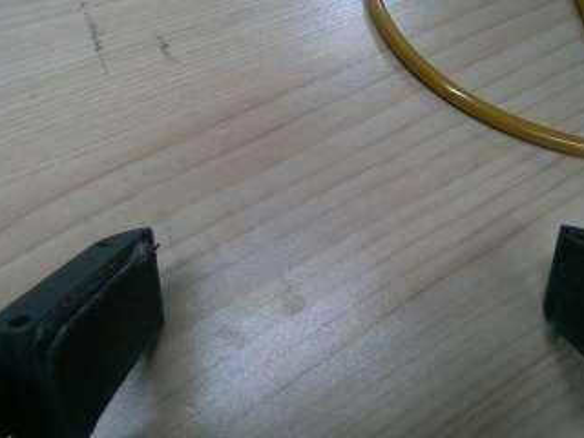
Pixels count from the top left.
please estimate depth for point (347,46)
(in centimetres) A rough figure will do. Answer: 17 centimetres
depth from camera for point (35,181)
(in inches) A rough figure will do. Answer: 6 inches
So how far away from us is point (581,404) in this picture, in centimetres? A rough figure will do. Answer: 11 centimetres
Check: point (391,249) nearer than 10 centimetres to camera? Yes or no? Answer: no
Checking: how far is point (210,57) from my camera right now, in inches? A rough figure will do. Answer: 7 inches
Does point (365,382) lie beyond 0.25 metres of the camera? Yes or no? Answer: no
